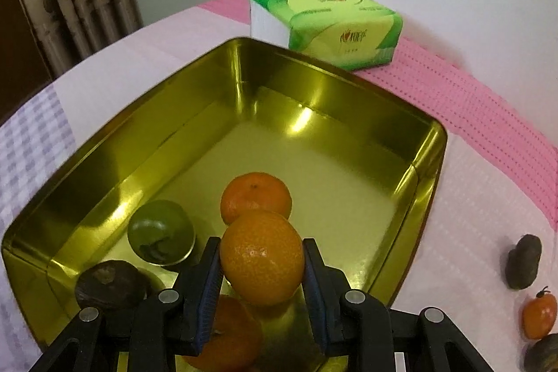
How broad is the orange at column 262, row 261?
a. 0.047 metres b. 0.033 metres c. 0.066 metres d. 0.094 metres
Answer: b
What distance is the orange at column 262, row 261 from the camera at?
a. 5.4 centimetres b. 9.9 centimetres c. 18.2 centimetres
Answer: b
